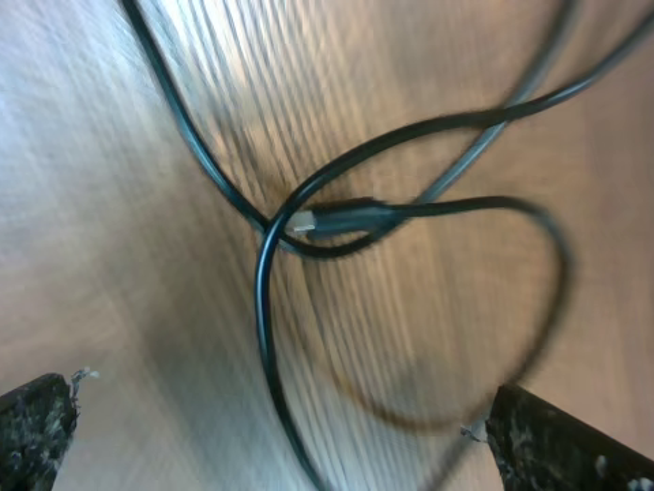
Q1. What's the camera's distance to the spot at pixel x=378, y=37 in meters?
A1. 0.108 metres.

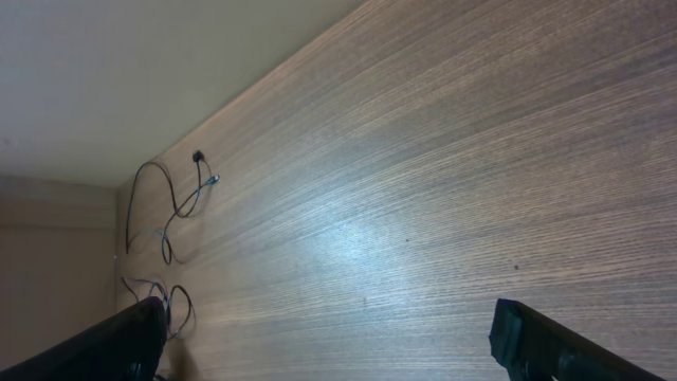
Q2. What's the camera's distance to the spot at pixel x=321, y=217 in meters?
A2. 0.457 metres.

